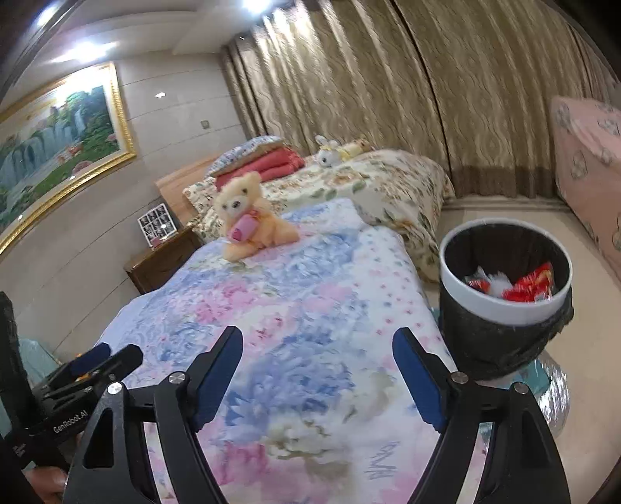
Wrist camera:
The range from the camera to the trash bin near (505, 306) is 18.3cm.
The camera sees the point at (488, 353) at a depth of 20.9cm.
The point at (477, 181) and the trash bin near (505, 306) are 181.7cm apart.
